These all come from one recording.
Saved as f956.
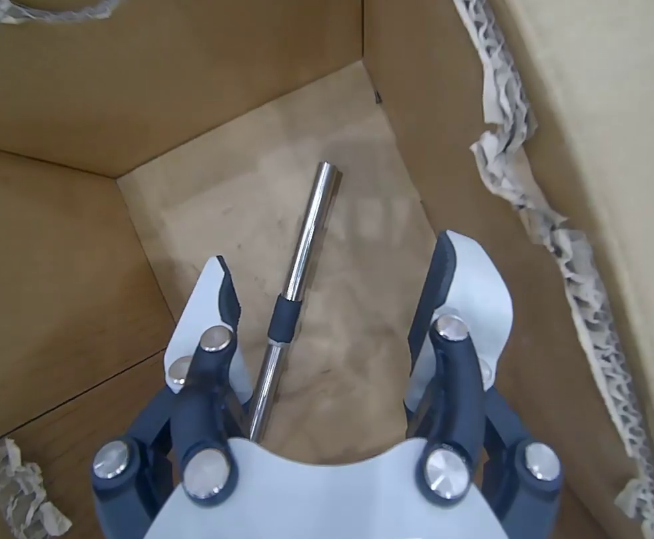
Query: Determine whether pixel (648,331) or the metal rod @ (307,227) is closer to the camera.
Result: Pixel (648,331).
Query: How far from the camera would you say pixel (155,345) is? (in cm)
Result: 24.1 centimeters.
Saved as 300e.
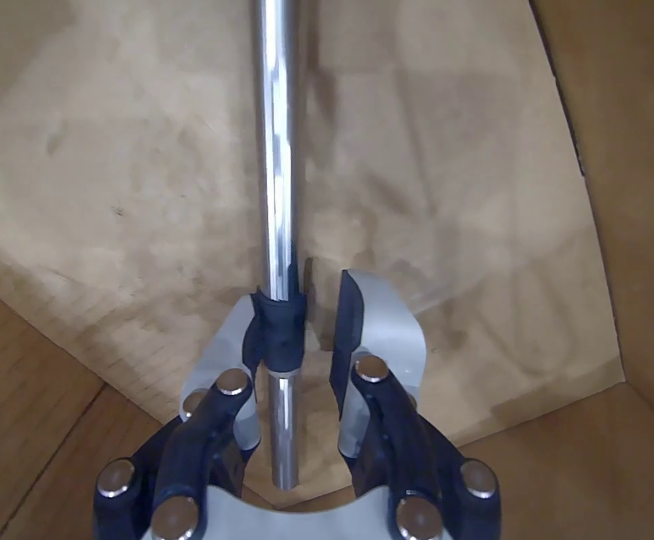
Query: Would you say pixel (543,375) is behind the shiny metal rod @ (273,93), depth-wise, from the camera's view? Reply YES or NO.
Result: YES.
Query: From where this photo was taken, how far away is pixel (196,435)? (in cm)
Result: 7.4 centimeters.
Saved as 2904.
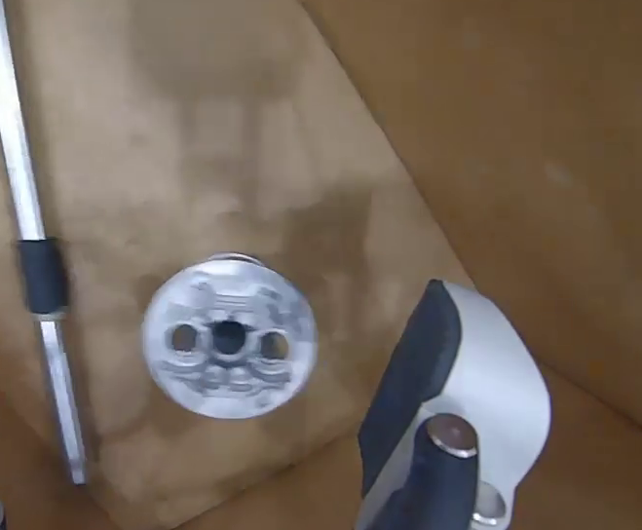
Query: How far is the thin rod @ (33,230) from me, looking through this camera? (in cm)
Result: 18.1 centimeters.
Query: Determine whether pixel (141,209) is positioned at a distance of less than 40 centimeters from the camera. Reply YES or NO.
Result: YES.
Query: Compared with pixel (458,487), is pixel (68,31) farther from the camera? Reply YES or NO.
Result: YES.
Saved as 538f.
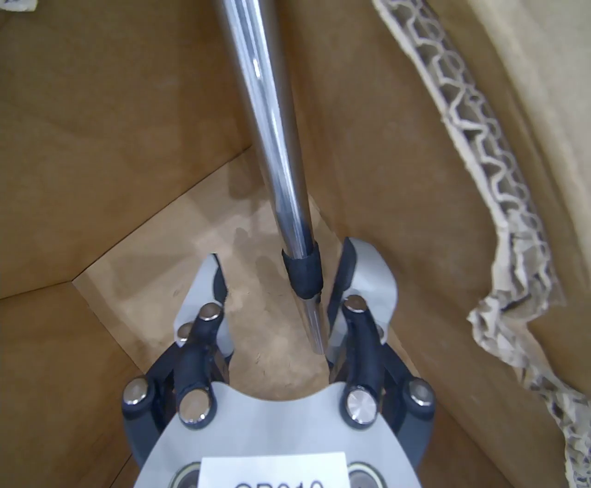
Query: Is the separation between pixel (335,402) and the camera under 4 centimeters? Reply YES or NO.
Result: NO.
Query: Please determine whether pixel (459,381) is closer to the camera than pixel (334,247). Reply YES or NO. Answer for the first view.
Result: YES.
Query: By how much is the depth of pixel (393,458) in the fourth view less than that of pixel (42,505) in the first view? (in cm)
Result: 8.9 centimeters.
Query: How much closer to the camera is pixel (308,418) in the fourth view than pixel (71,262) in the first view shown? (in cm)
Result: 13.8 centimeters.
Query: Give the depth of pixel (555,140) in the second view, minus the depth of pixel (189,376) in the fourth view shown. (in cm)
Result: 7.5 centimeters.
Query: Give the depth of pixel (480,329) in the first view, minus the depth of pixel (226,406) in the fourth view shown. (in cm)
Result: 2.1 centimeters.
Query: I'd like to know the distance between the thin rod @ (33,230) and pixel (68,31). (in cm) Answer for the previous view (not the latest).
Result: 8.8 centimeters.
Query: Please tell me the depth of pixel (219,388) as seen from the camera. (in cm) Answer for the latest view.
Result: 6.5 centimeters.
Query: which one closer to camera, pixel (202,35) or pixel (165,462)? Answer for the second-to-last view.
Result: Pixel (202,35).
